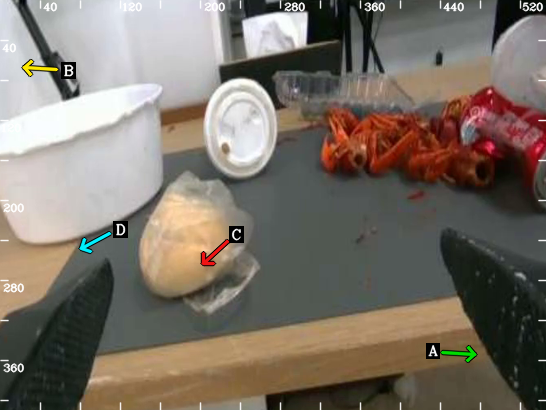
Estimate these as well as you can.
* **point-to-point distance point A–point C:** 0.186 m
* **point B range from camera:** 0.797 m
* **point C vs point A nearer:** point A
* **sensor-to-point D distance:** 0.405 m
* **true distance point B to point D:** 0.567 m
